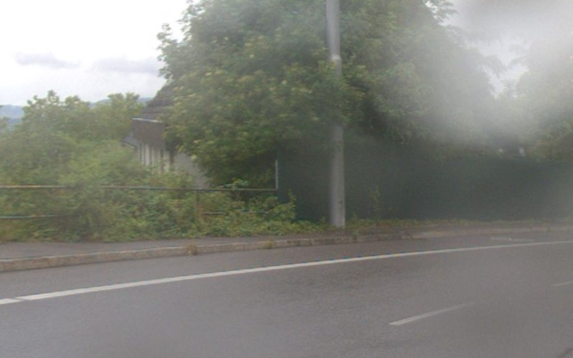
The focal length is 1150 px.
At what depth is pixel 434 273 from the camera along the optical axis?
18272 millimetres

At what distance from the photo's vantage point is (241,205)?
23.8 meters

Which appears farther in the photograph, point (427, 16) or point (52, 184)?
point (427, 16)

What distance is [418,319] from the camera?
510 inches

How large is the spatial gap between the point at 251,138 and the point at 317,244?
3202 mm

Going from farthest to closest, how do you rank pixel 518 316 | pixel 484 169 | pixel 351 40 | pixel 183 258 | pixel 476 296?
pixel 484 169 → pixel 351 40 → pixel 183 258 → pixel 476 296 → pixel 518 316

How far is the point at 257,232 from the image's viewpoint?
921 inches

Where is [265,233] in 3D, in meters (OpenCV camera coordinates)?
(-0.42, 1.06, 23.76)

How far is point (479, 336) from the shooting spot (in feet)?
37.9

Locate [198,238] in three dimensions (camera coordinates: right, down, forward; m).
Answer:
(-1.49, 0.98, 20.06)

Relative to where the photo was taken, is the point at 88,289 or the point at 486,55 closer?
the point at 88,289

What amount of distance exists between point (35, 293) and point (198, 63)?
14.1 meters

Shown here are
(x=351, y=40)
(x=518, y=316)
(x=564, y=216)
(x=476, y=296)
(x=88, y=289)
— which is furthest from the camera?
(x=564, y=216)

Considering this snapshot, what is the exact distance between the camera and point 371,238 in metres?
25.0

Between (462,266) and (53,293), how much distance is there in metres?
8.66

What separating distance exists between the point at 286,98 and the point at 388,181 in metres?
4.55

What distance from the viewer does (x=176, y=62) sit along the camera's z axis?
2804cm

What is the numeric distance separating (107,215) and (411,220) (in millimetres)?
10855

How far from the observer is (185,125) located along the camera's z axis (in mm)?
25459

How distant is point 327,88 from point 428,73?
409cm

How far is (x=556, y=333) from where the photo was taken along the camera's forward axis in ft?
39.6

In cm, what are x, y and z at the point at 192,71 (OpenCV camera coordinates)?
(-222, -243, 2781)

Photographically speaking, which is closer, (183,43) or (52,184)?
(52,184)
